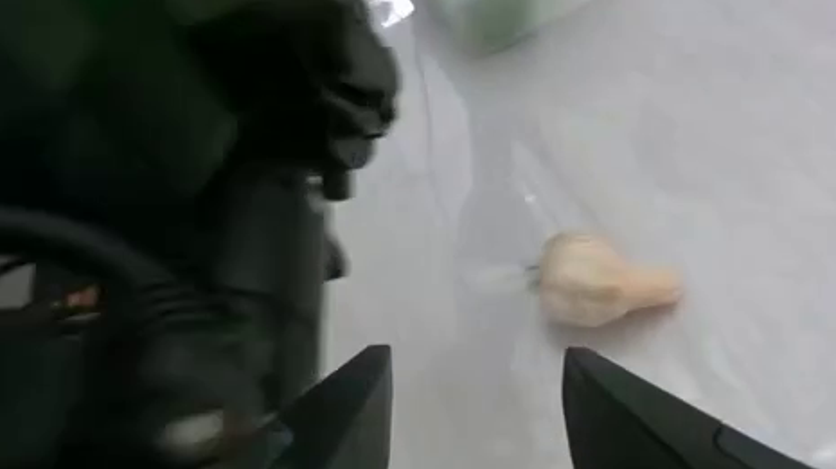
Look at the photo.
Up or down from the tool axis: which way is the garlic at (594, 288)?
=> down
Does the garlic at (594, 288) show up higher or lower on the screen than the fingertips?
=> higher
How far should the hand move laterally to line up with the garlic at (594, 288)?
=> right by 2.3 inches
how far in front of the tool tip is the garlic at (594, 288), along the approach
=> 5.1 inches
